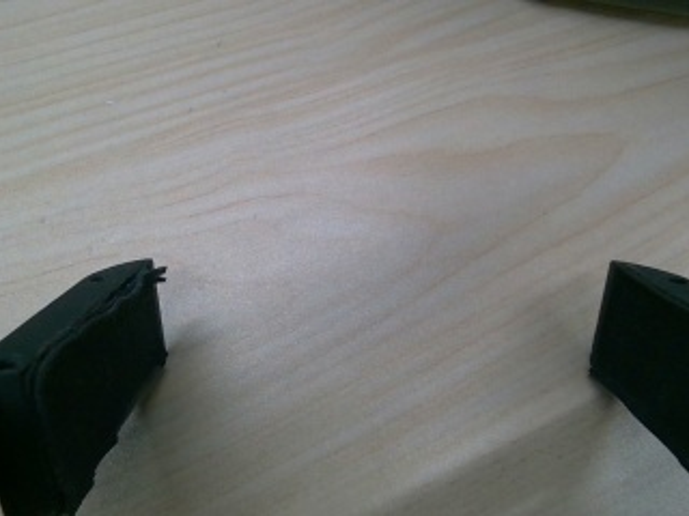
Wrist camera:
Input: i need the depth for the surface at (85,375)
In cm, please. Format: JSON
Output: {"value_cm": 6.6}
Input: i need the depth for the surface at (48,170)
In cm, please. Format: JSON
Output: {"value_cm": 11.9}
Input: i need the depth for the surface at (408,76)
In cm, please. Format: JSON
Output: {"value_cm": 13.5}
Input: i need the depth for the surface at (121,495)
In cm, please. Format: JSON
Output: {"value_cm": 8.6}
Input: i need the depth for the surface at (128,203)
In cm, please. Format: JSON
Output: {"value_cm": 11.5}
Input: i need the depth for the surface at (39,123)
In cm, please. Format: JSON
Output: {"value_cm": 12.7}
